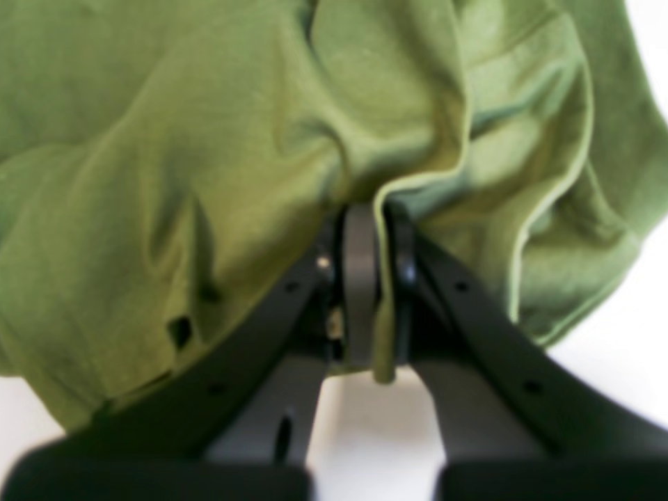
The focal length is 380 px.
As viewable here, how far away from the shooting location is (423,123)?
0.114m

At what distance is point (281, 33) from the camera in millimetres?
124

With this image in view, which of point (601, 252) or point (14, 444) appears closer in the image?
point (601, 252)

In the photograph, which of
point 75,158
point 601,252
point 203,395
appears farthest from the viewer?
point 75,158

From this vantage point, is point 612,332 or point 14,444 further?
point 14,444

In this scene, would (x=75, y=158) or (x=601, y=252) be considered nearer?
(x=601, y=252)

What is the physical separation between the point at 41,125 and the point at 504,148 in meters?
0.170

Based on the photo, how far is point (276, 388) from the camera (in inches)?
2.67

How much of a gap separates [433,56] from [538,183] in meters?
0.049

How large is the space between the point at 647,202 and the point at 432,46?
0.077 meters

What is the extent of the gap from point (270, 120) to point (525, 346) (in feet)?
0.329

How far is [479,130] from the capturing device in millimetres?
111

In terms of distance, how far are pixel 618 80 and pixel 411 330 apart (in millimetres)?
96

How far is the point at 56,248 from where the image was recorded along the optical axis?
12.8 centimetres

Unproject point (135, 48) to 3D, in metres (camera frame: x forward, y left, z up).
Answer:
(0.149, 0.072, 0.074)

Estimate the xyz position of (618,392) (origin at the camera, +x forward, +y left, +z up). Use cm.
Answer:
(10.5, -8.6, -4.3)

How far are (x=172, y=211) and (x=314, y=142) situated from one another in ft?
0.165

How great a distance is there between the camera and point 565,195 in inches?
4.09

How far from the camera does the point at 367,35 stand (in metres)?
0.121

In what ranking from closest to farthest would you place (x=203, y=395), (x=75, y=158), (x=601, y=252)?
1. (x=203, y=395)
2. (x=601, y=252)
3. (x=75, y=158)

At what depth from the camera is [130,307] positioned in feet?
0.418

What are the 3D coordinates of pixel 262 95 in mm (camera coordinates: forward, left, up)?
(126, 22, 50)

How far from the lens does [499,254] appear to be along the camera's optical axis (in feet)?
0.328
